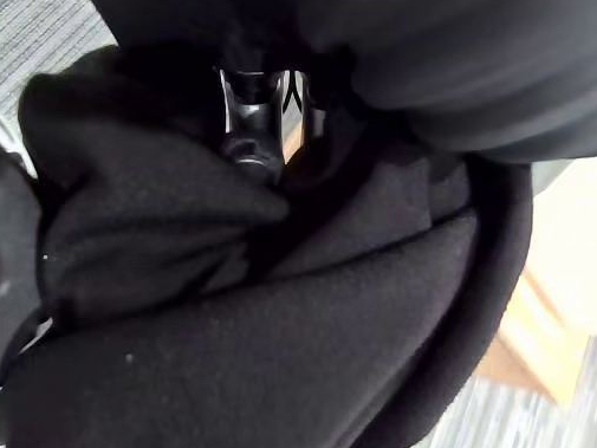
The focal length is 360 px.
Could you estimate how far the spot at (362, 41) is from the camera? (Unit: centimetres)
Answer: 6
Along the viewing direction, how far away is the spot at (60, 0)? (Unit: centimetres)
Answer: 60
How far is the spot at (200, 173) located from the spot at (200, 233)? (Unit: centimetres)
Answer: 1
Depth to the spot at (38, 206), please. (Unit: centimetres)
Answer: 7
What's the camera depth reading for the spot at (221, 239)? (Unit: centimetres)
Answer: 7
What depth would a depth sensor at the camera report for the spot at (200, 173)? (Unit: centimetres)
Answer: 7
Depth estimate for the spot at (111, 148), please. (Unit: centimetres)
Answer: 7
